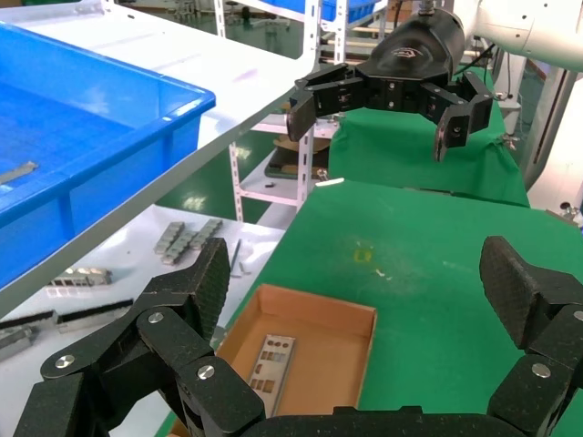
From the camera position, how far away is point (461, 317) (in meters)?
0.601

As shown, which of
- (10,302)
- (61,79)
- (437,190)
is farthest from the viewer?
(437,190)

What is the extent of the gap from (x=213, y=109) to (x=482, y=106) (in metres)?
0.358

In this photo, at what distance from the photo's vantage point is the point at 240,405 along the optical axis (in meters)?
0.080

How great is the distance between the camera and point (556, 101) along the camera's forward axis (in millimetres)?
1604

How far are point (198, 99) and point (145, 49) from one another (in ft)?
0.923

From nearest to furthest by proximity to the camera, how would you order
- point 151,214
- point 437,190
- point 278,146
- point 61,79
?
point 61,79 → point 151,214 → point 437,190 → point 278,146

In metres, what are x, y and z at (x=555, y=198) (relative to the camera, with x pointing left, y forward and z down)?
(-1.246, 1.763, -0.097)

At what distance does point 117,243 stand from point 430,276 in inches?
28.58

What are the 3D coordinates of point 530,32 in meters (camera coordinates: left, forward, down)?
(-0.301, 0.473, -0.235)

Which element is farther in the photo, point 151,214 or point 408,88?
point 151,214

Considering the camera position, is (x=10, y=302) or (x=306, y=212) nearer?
(x=10, y=302)

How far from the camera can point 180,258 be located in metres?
0.923

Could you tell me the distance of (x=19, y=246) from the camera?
27.0 centimetres

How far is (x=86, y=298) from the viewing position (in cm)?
82.2

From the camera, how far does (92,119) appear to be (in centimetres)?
47.6

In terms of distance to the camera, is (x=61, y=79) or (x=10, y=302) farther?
(x=61, y=79)

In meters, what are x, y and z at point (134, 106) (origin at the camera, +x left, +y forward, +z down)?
(0.175, 0.463, -0.126)

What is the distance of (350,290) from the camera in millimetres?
659

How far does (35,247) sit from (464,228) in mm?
748

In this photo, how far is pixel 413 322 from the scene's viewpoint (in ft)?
1.953

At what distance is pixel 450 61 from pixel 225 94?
0.340 meters

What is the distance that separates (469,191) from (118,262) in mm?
1130
